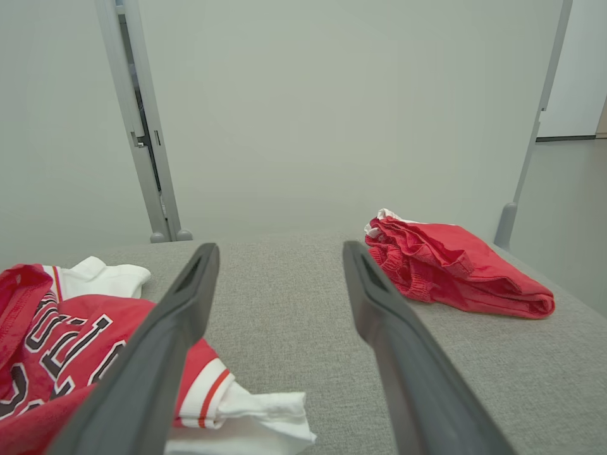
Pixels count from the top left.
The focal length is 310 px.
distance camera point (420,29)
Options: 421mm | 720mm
720mm
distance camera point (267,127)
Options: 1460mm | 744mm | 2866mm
744mm
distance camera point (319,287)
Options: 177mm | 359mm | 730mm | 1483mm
359mm
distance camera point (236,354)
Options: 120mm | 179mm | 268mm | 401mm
268mm
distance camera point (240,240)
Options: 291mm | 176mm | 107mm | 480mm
480mm
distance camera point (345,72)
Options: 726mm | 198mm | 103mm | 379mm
726mm
